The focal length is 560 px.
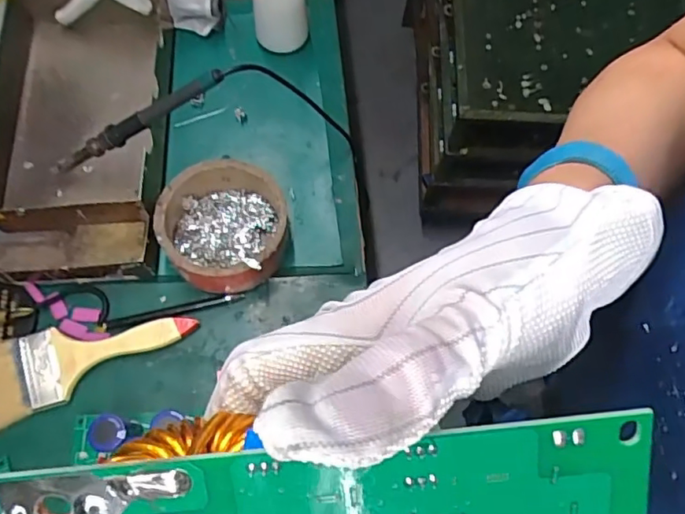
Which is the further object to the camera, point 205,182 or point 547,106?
point 547,106

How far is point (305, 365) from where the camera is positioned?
0.553 ft

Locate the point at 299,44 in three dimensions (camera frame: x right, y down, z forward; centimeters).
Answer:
(-5.2, -25.7, 68.0)

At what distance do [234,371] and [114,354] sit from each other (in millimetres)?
387

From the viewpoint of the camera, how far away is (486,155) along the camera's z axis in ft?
3.866

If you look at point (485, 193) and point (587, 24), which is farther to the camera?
point (485, 193)

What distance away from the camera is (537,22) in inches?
44.54

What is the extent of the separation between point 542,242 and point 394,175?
1.377m

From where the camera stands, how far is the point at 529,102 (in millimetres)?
1075

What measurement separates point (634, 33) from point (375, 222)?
705 millimetres

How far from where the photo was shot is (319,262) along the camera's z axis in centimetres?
57.7

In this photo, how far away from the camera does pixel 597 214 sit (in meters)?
0.158

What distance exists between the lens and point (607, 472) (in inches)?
4.66

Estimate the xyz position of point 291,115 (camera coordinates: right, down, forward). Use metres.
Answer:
(-0.059, -0.165, 0.653)

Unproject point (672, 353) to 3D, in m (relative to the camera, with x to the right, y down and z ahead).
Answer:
(0.112, 0.033, 0.190)

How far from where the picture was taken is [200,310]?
0.555m

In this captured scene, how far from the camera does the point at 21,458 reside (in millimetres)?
492

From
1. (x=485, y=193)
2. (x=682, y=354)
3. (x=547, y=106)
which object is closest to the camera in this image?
(x=682, y=354)

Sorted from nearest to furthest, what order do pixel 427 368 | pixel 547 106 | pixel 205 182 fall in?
pixel 427 368, pixel 205 182, pixel 547 106

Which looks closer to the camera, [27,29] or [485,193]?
[27,29]

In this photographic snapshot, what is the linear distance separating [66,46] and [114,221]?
9.97 inches

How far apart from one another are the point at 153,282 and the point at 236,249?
8.8 cm

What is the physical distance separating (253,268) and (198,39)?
331 millimetres
